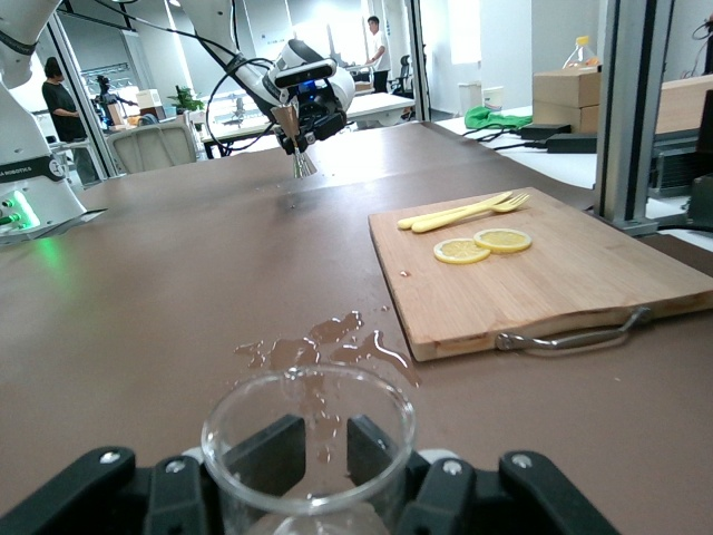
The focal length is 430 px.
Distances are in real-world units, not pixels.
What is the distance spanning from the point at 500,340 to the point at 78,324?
445 millimetres

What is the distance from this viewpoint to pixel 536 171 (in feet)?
2.447

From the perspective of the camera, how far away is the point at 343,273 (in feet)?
1.598

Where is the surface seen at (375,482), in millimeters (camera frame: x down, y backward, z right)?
(51, -104, 4)

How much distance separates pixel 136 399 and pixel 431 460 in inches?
11.62

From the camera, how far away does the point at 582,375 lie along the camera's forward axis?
0.930ft

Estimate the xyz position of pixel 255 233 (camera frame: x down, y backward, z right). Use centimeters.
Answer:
(-5.7, -67.5, -16.2)

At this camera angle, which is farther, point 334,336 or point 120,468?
point 334,336

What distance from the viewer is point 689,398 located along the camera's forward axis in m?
0.252

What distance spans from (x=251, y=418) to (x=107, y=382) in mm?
290

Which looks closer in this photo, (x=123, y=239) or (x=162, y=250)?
(x=162, y=250)

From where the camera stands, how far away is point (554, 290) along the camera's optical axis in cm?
35.1

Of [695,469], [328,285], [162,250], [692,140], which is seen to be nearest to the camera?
[695,469]

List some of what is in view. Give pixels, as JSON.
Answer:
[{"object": "glass", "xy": [309, 440]}]

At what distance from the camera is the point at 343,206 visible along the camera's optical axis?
0.736m

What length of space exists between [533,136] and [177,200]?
2.795 ft

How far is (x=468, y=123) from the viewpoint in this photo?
53.31 inches

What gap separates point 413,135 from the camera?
1.326 meters
